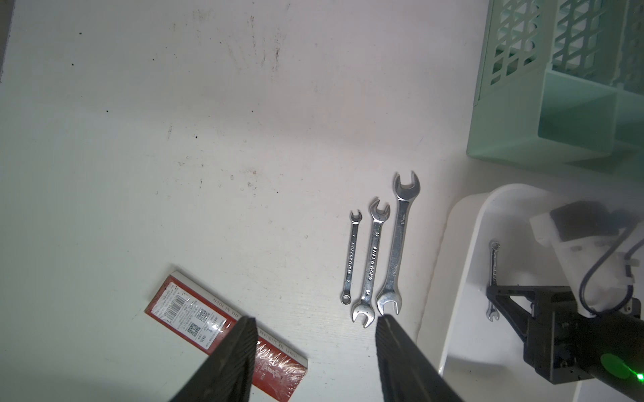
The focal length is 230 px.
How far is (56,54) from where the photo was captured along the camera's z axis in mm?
259

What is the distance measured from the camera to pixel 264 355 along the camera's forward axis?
26.2 centimetres

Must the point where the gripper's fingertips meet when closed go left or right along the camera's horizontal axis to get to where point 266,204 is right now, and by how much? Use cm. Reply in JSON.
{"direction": "left", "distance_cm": 6.5}

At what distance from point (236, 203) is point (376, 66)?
0.798 feet

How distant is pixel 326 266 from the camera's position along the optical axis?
285 millimetres

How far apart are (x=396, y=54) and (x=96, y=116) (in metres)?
0.373

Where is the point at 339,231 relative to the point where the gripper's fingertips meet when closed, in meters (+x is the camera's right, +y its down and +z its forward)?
(0.026, -0.011, 0.192)

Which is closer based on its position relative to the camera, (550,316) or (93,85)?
(550,316)

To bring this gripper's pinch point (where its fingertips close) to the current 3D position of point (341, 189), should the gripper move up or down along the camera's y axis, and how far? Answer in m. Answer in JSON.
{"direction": "up", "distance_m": 0.061}

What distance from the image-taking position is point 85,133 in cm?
26.1

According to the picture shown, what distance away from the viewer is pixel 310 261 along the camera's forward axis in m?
0.284

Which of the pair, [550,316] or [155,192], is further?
[155,192]

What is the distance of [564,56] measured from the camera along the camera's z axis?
0.278m

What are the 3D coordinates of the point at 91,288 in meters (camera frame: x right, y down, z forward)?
(-0.264, 0.098, 0.260)

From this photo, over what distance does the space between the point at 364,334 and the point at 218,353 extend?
26.3 centimetres

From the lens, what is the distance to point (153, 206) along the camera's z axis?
267mm

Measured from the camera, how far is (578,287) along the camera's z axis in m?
0.190

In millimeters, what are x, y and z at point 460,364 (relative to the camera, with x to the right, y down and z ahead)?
(187, 207, 298)

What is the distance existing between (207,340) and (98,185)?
21.1 centimetres

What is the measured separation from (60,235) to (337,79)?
1.216ft

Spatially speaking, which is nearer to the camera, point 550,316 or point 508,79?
point 550,316

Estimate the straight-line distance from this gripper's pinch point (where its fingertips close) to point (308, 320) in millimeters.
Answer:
210

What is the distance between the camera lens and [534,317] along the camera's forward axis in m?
0.223

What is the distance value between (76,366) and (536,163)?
59.1cm

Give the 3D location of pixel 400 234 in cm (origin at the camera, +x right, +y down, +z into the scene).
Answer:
(10.6, 4.4, 29.4)
